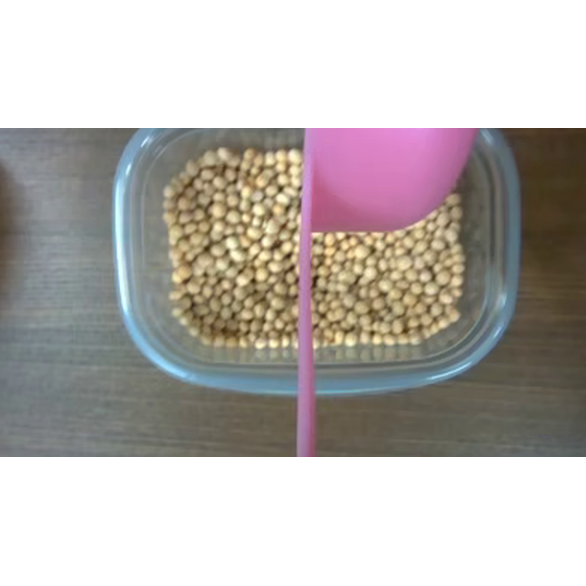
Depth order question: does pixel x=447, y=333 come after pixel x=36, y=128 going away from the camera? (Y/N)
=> N
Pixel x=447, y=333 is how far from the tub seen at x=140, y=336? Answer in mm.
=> 131
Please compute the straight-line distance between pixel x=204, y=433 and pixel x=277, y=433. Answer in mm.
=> 42
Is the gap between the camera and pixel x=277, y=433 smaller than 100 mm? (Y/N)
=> N
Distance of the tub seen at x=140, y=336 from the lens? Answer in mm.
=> 198
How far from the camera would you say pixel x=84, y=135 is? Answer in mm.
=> 272
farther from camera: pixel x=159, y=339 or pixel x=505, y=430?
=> pixel x=505, y=430
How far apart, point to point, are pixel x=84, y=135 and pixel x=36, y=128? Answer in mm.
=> 27
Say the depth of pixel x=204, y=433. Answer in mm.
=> 274
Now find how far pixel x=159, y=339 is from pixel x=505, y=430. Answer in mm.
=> 194
